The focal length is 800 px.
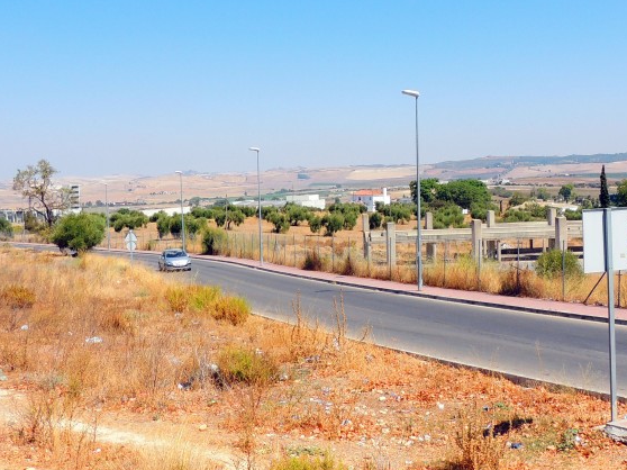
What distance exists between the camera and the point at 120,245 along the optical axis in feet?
248

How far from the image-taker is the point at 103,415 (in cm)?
1136

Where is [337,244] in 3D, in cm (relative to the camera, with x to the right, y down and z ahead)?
(184, 70, 5975)

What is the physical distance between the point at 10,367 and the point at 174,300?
889 cm

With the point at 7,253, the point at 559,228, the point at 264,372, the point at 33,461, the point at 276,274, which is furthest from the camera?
the point at 7,253

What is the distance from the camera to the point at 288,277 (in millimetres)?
39364

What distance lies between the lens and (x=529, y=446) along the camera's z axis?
30.2ft

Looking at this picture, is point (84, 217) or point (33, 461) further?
point (84, 217)

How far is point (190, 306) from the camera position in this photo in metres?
22.5

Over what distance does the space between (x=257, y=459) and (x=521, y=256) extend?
3658 cm

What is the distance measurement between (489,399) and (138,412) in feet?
16.7

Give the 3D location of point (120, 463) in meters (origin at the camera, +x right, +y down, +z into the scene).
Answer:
(-2.02, 2.40, 8.69)

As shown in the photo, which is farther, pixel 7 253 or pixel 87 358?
pixel 7 253

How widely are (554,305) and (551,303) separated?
0.61 meters

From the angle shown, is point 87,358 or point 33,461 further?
point 87,358

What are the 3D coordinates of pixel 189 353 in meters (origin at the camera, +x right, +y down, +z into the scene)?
(-2.35, 2.25, 15.52)

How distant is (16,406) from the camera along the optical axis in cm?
1164

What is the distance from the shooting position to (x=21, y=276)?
105 ft

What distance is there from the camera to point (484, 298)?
25.8 meters

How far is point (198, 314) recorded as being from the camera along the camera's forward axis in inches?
857

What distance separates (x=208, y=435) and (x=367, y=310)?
14.7m

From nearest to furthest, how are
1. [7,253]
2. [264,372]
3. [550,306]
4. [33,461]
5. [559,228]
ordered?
[33,461] → [264,372] → [550,306] → [559,228] → [7,253]

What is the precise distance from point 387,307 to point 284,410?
14256 millimetres
